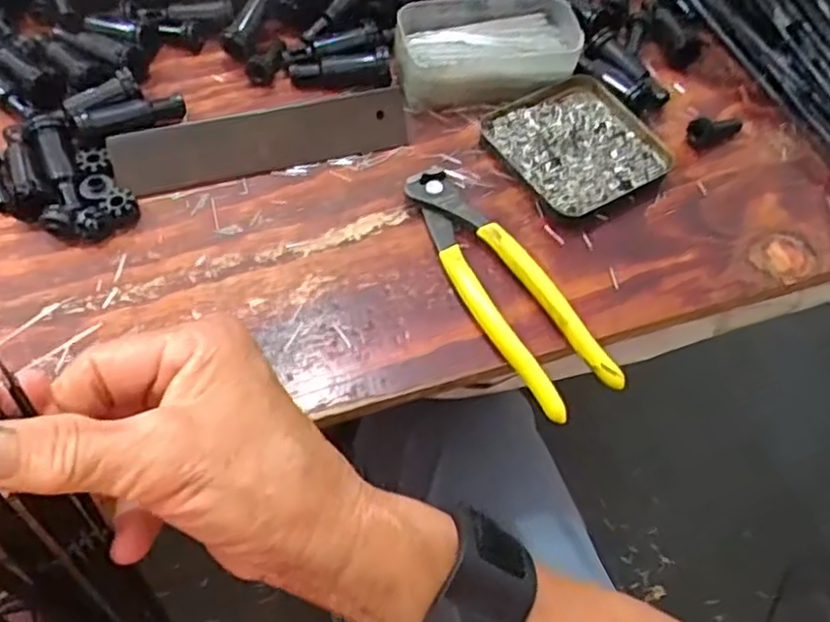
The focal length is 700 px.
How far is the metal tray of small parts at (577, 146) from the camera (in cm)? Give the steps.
Opposite edges: (481, 123), (672, 163)
Real span parallel to the image plane ≈ 12.4 cm
Apparent span = sqrt((672 - 481)^2 + (163 - 123)^2) = 195 px
Depth = focal length * real span / apparent span = 700 * 12.4 / 195 = 44.5 cm
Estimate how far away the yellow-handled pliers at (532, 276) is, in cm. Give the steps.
Opposite edges: (439, 169), (606, 384)
Real span parallel to the image plane ≈ 14.9 cm
Apparent span = sqrt((606 - 439)^2 + (384 - 169)^2) = 272 px
Depth = focal length * real span / apparent span = 700 * 14.9 / 272 = 38.3 cm
